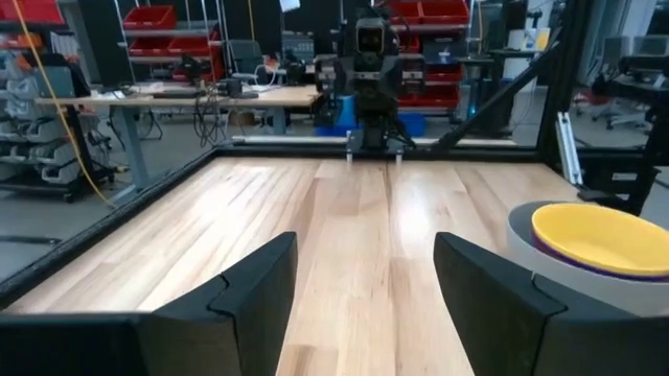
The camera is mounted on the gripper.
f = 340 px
Where does the yellow bowl at (598, 235) sit laterally compared with the fingertips? Reply in plain English.

Close to 10.5 inches to the right.

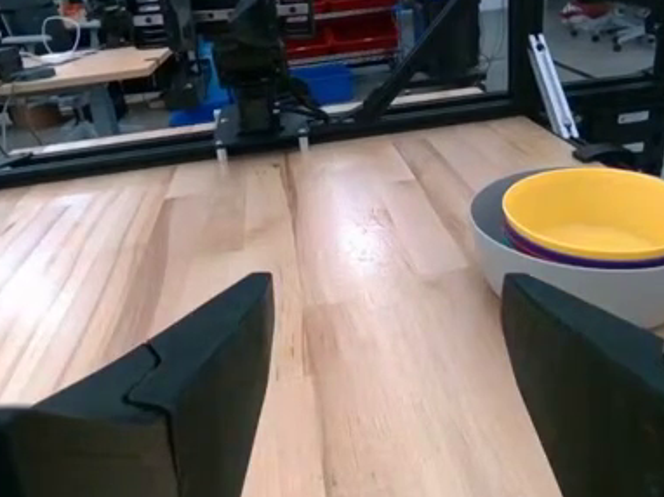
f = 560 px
Where does the yellow bowl at (600, 214) sit laterally compared with the fingertips? Reply in plain English.

Close to 6.8 inches to the right.

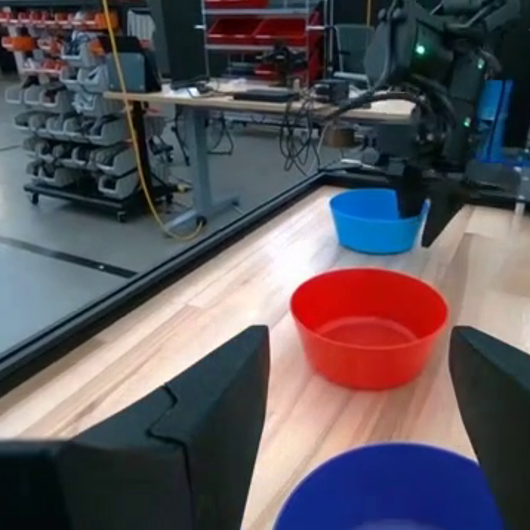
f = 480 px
Where does the dark blue bowl at (401, 486) sit laterally compared with the fingertips? Reply in plain English.

Close to 1.2 inches to the right.

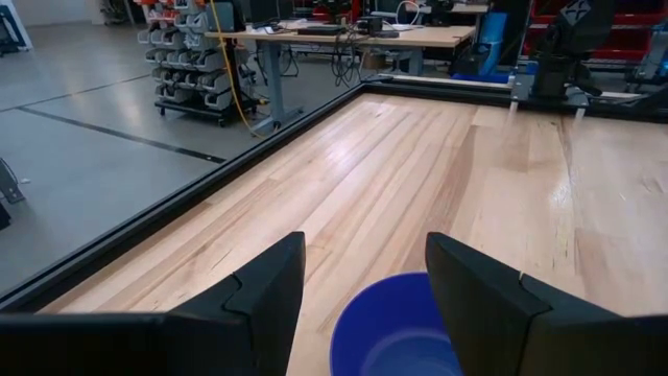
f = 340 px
Where does the dark blue bowl at (390, 339) sit laterally compared with the fingertips? Reply in plain English.

Close to 1.1 inches to the right.

